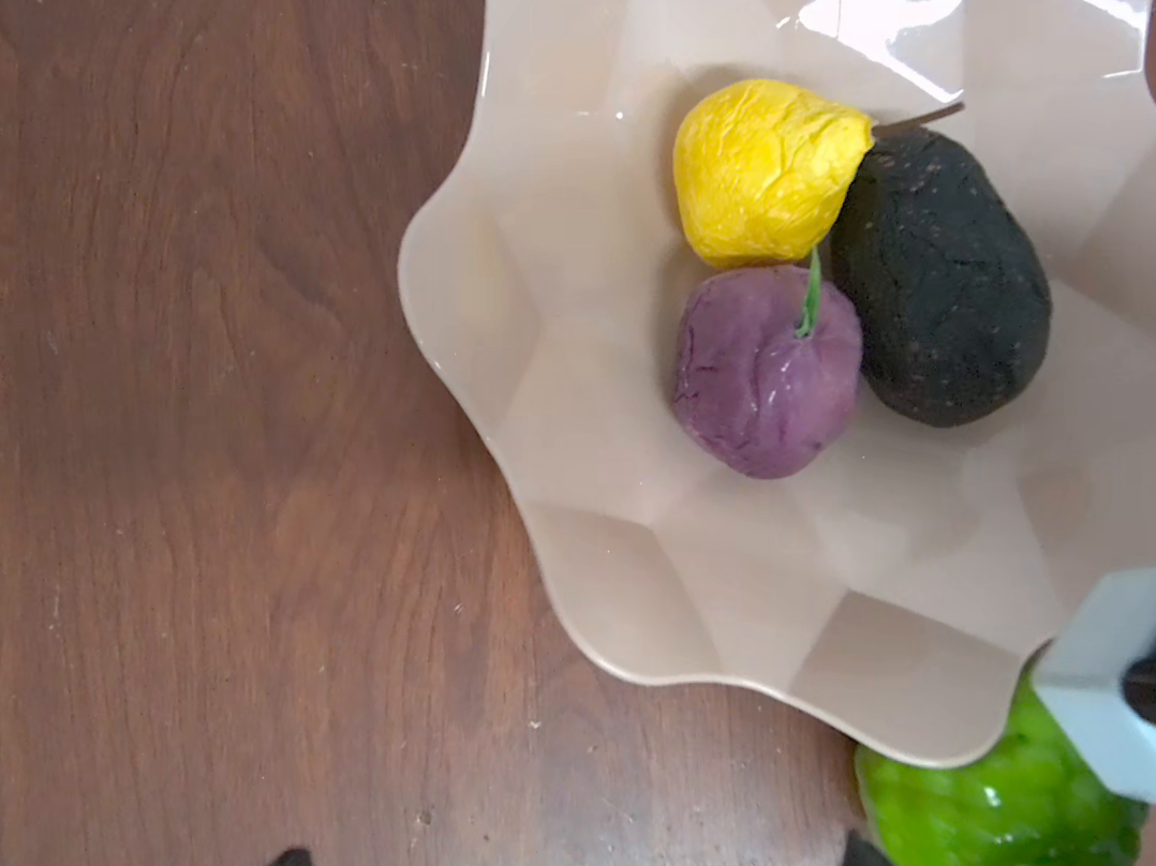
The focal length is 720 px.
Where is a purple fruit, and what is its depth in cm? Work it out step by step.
Pixel: (766, 373)
Edges: (675, 364), (862, 378)
Size in pixels = sqrt((862 - 675)^2 + (378 - 364)^2) = 188 px
Actual size ≈ 5.4 cm
Depth = focal length * actual size / size in pixels = 720 * 5.4 / 188 = 20.7 cm
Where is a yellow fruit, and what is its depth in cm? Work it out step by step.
Pixel: (760, 172)
Edges: (677, 135), (837, 214)
Size in pixels = sqrt((837 - 677)^2 + (214 - 135)^2) = 178 px
Actual size ≈ 5.4 cm
Depth = focal length * actual size / size in pixels = 720 * 5.4 / 178 = 21.8 cm
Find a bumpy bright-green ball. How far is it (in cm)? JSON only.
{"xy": [996, 823], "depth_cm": 18.9}
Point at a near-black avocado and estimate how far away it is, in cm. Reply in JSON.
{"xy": [945, 277], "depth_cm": 21.0}
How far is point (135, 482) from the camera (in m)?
0.229
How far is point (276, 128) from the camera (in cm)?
24.1
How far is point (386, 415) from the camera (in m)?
0.239
